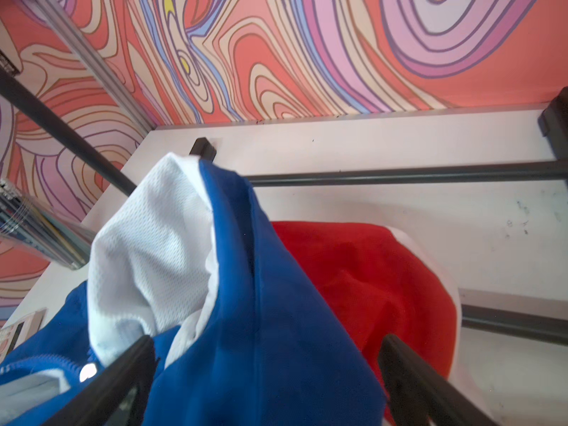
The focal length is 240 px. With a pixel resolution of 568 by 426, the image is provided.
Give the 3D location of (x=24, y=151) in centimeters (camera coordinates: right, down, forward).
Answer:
(-59.1, -13.1, 49.8)

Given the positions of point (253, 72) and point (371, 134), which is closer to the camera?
point (371, 134)

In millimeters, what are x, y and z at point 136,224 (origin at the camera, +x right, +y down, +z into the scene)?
(-93, 7, 143)

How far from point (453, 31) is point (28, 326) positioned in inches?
32.94

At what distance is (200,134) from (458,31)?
52.6 cm

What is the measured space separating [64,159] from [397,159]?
0.756m

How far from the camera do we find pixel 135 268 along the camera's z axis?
0.476 feet

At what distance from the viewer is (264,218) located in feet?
0.471

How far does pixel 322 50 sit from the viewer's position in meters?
0.421

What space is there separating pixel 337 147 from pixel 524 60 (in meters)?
0.259

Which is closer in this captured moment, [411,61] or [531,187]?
[531,187]

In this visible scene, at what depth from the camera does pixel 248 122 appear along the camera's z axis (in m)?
0.589

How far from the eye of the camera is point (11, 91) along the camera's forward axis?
0.232 metres

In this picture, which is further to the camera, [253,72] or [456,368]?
[253,72]

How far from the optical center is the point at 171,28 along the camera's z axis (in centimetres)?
47.5

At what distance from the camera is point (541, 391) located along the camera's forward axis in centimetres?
21.5

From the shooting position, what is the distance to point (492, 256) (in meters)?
0.277
